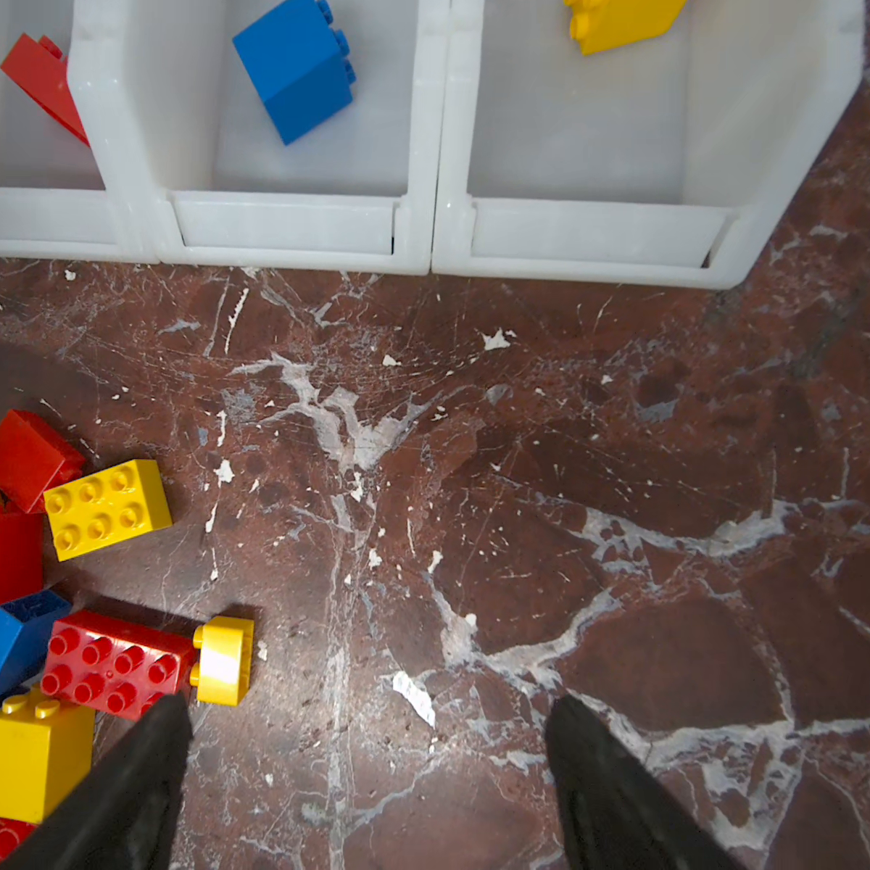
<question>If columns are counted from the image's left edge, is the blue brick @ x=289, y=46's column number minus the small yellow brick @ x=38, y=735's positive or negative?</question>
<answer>Positive.</answer>
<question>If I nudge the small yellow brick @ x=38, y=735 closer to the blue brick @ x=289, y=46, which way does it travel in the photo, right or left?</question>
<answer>Right.</answer>
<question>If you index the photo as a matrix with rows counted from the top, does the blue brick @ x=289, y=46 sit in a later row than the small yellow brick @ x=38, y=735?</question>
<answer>No.</answer>
